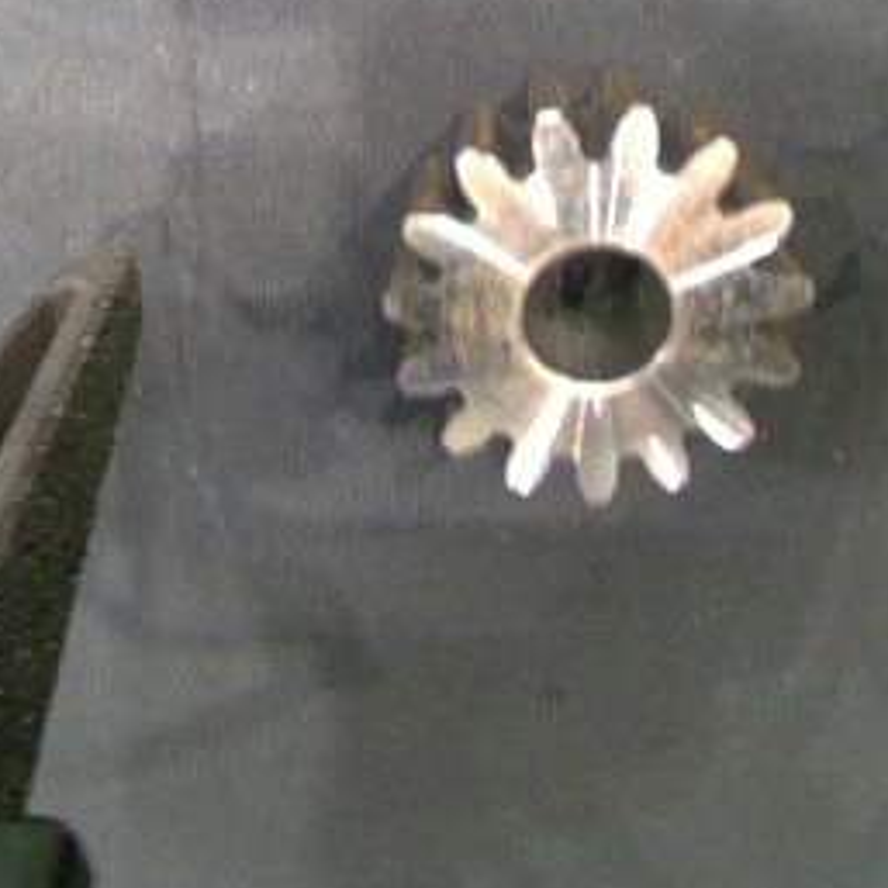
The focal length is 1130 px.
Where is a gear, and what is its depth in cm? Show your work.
Pixel: (651, 302)
Opposite edges: (388, 304), (810, 304)
Size in pixels = 810 - 388 = 422 px
True size ≈ 4.1 cm
Distance from the camera = focal length × true size / size in pixels = 1130 × 4.1 / 422 = 11.0 cm
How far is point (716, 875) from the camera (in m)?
0.168
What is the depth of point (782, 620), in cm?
15.0
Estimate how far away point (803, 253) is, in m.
0.131
